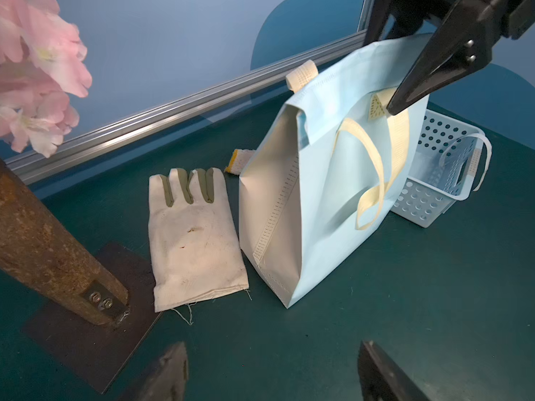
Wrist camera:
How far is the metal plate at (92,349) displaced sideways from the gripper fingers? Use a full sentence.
I need to move sideways to line up with the metal plate at (92,349), and the move is 21.4 cm left.
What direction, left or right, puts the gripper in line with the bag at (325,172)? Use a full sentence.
Relative to the end effector, the bag falls on the right.
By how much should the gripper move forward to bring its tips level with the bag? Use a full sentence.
The along-axis distance from the fingertips to the bag works out to 12.5 cm.
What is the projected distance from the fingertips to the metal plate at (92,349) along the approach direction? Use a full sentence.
The along-axis distance from the fingertips to the metal plate at (92,349) works out to 12.3 cm.
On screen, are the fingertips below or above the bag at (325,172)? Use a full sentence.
In the image, the fingertips are below the bag at (325,172).
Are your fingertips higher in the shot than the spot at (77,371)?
Yes.
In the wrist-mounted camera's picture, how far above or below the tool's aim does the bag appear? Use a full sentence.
Relative to where the jaws point in the wrist view, the bag is 2.5 cm up.
